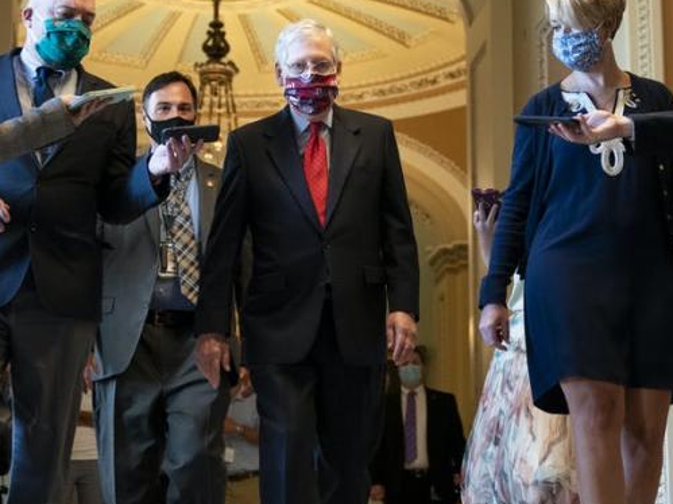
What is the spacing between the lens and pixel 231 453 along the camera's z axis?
7.31 m

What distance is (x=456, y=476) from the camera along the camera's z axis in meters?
9.04

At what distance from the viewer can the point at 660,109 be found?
140 inches

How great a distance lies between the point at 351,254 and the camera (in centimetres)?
391

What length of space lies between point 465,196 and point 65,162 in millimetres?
10850

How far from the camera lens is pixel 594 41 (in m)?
3.44

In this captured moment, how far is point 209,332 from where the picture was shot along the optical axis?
386 cm

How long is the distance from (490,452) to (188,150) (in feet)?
6.50

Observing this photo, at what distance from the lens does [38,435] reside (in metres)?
3.66

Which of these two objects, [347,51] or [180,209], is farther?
[347,51]

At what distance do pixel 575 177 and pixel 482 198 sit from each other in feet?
2.73

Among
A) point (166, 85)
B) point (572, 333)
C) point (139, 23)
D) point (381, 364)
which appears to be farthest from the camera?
point (139, 23)

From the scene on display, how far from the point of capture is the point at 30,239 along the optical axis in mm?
3659

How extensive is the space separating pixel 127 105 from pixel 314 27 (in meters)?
0.51

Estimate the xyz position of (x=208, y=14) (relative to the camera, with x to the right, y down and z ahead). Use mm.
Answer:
(-1093, -2032, 14206)

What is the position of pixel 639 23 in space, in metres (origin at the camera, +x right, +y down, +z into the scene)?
(1.13, -0.85, 6.12)

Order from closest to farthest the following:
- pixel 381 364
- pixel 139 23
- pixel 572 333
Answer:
pixel 572 333 → pixel 381 364 → pixel 139 23

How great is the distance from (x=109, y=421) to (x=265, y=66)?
11113 millimetres

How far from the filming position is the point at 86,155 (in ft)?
12.5

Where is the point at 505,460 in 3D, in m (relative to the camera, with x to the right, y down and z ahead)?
(0.51, 0.63, 5.08)

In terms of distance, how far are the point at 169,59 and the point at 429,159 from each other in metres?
2.55

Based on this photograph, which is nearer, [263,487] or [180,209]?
[263,487]
